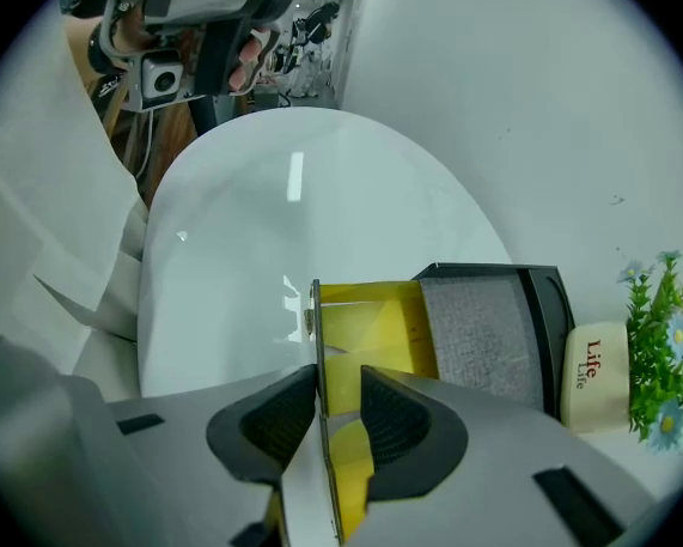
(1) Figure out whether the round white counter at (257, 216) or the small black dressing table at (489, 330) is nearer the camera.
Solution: Going with the small black dressing table.
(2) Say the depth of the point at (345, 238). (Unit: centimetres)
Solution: Its depth is about 21.4 centimetres.
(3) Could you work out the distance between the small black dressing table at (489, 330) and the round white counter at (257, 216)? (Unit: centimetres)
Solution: About 27.1 centimetres, straight-line.
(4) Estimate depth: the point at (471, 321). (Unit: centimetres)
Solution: It's about 12.6 centimetres away.
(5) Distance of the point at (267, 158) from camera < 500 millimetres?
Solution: Yes.
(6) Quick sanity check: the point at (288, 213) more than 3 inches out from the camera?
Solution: Yes.
